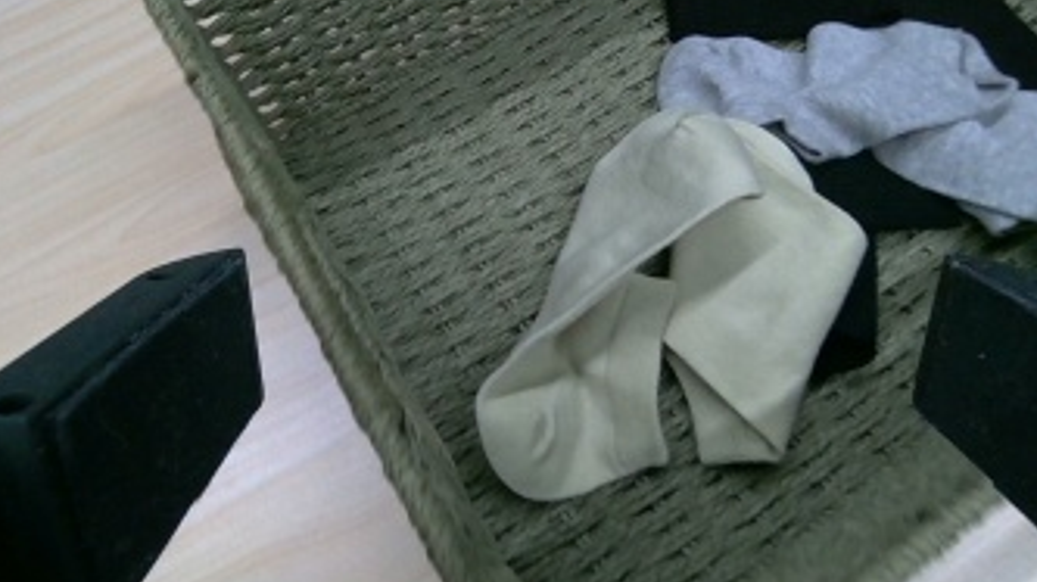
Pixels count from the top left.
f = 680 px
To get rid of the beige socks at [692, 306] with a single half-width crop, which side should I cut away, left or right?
right
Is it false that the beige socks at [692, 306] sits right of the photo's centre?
no
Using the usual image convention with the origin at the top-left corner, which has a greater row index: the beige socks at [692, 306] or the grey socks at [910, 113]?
the beige socks
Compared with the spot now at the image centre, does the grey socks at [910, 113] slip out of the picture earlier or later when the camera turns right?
later
